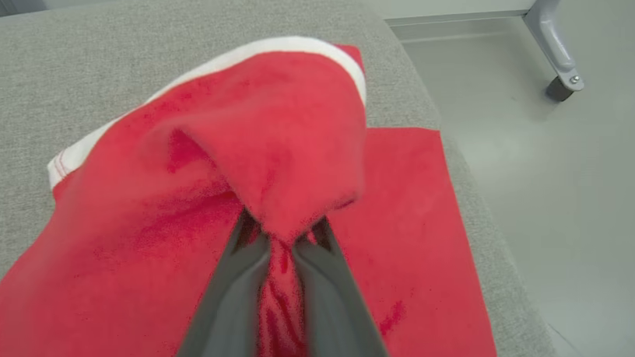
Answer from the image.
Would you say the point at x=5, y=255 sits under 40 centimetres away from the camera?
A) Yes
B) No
A
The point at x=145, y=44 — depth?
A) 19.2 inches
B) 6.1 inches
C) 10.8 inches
C
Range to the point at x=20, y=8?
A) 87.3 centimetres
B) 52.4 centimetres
B
